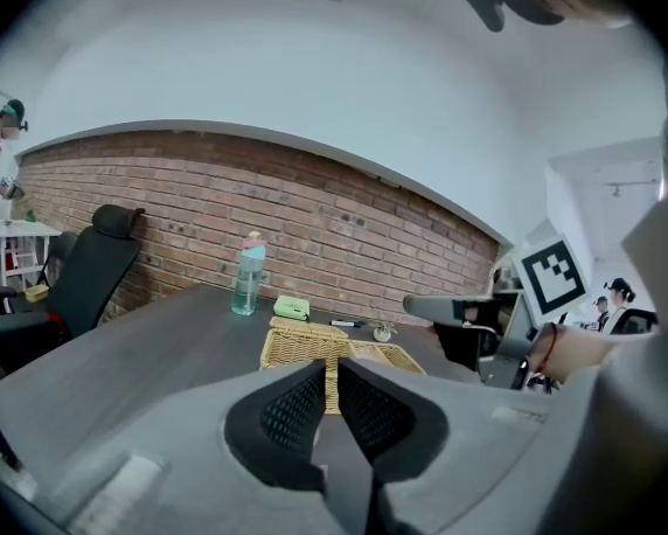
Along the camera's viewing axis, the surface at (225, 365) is 30 centimeters out.
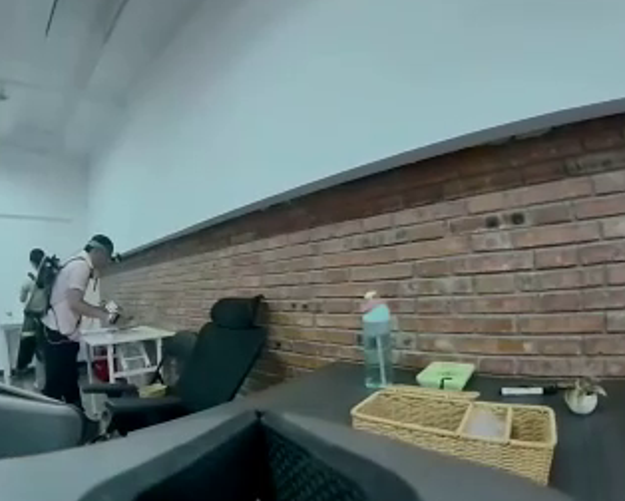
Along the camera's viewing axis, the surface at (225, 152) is 146 centimeters out.
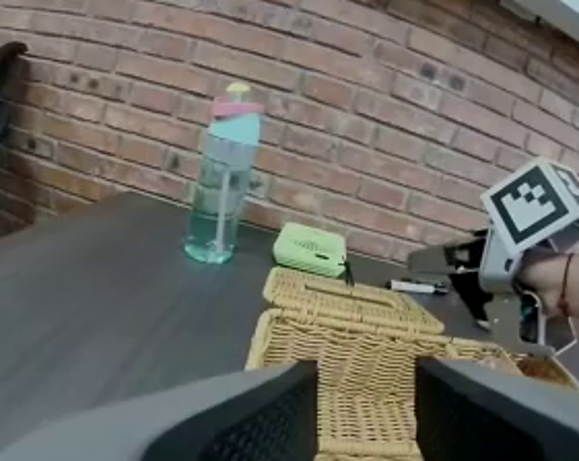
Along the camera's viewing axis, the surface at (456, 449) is 8 centimeters out.
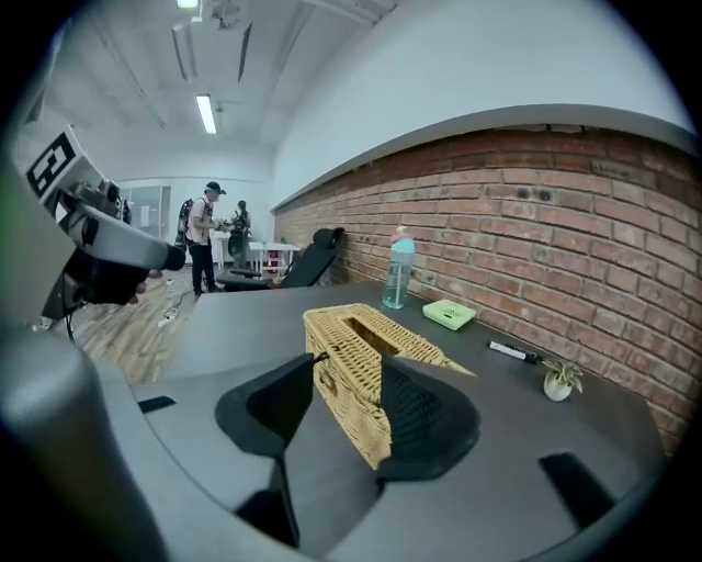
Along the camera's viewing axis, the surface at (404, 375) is 8 centimeters out.
